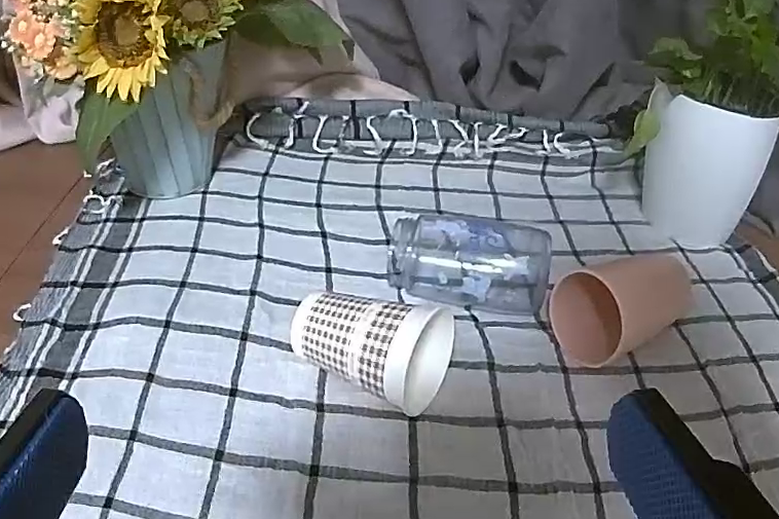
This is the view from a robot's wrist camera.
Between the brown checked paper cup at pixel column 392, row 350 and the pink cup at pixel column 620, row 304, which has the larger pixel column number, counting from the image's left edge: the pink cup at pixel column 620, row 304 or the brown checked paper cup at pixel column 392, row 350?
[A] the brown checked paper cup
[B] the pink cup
B
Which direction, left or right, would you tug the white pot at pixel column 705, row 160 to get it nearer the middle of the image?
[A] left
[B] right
A
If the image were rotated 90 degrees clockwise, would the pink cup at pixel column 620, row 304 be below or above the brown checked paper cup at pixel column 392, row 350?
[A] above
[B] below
B
